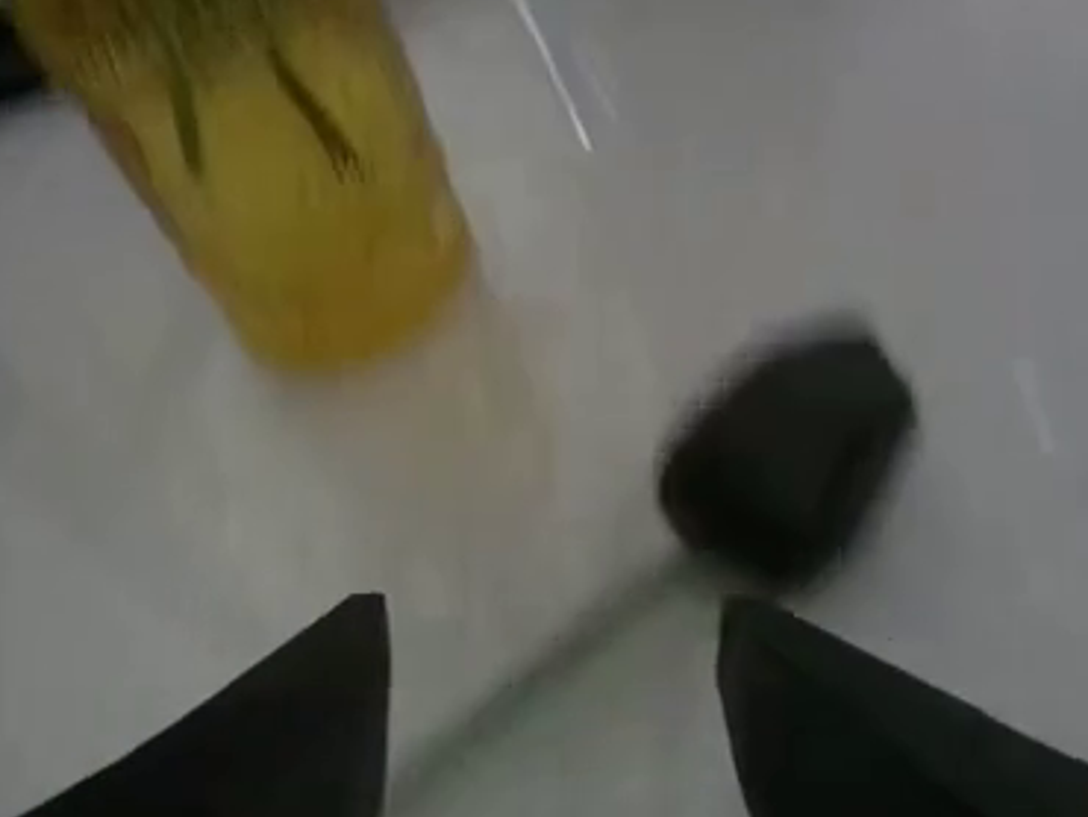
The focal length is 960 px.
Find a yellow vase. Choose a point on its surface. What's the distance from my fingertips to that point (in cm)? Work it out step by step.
Where the fingertips would meet: pixel (565, 631), depth ≈ 10.9 cm
Yellow vase: pixel (245, 124), depth ≈ 17.3 cm
Forward = object depth − fingertip depth = 17.3 − 10.9 = 6.4 cm
Right of the fingertips ≈ -5.2 cm
Down from the fingertips ≈ -8.1 cm
Distance = √(forward² + right² + down²) = √(6.4² + (-5.2)² + (-8.1)²) = 11.6 cm
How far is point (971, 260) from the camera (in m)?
0.183
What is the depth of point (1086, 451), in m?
0.155
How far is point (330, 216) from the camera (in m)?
0.191
